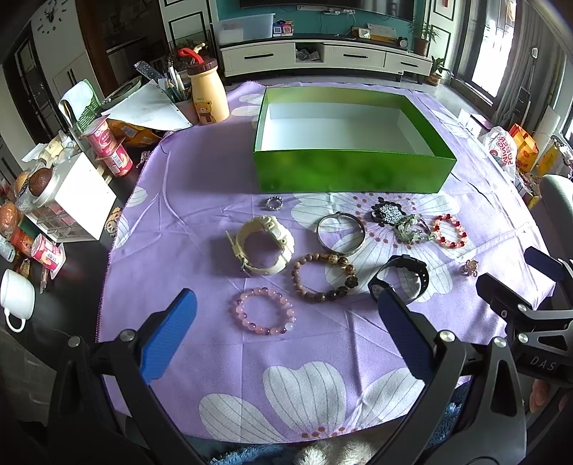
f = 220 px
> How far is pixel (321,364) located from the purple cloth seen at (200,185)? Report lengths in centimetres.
28.6 cm
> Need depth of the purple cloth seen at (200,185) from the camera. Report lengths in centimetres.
31.1 cm
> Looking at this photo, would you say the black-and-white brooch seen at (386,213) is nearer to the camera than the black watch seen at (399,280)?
no
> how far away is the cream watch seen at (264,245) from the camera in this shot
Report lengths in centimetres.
25.4 cm
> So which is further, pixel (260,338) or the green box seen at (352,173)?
the green box seen at (352,173)
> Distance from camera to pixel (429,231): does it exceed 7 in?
yes
